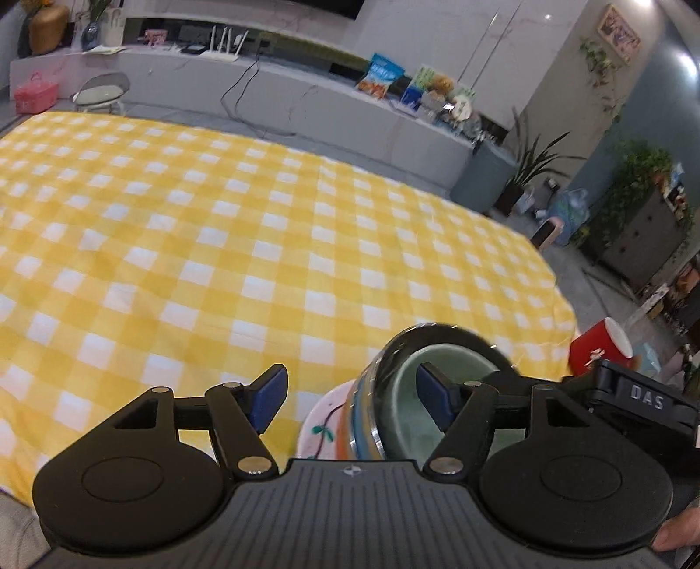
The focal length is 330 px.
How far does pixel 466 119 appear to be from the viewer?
5.348 feet

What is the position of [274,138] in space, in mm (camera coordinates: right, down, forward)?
(-376, -755, 1440)

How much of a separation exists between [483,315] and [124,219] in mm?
458

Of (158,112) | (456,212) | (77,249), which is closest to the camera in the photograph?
(77,249)

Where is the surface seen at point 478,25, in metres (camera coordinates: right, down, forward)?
(0.703, -1.480, 1.244)

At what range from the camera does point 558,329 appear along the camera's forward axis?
1.539 feet

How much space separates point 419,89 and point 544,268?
143.8 centimetres

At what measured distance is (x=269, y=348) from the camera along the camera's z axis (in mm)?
265

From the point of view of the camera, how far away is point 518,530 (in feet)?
0.125

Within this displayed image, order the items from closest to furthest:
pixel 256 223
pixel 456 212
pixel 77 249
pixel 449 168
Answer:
1. pixel 77 249
2. pixel 256 223
3. pixel 456 212
4. pixel 449 168

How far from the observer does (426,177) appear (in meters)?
1.744

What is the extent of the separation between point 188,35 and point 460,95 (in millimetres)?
1582

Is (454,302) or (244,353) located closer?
(244,353)

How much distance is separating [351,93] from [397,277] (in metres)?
1.431

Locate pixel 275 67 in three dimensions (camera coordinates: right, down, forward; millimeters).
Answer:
(-382, -1131, 1325)

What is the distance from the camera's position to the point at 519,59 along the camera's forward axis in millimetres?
1374

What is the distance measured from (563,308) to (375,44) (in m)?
1.622

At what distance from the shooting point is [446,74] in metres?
1.497

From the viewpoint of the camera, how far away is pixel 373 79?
149.2 centimetres

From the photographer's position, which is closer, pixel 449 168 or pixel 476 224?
pixel 476 224

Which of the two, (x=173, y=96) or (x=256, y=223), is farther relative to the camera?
(x=173, y=96)

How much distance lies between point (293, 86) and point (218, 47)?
521 mm

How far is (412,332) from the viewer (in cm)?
18.2
